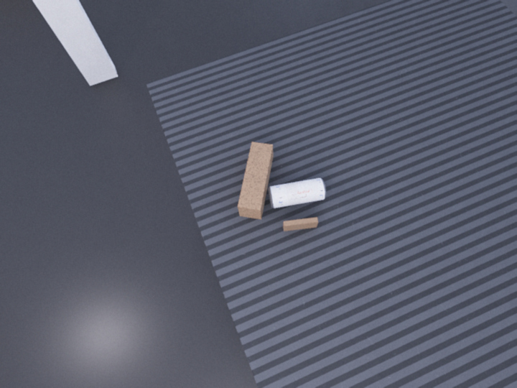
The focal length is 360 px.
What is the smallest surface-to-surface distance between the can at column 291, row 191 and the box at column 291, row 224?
43 mm
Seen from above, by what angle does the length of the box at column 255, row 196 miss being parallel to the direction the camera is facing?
15°
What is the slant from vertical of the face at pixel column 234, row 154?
90°
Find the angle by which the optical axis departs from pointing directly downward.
24°
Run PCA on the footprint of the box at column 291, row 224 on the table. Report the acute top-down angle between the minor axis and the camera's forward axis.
7°
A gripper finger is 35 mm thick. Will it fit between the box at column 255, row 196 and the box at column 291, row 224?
Yes
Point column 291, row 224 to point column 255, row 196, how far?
106 mm
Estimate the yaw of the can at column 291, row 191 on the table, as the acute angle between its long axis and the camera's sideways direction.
10°
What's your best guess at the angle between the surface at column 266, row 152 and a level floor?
0°
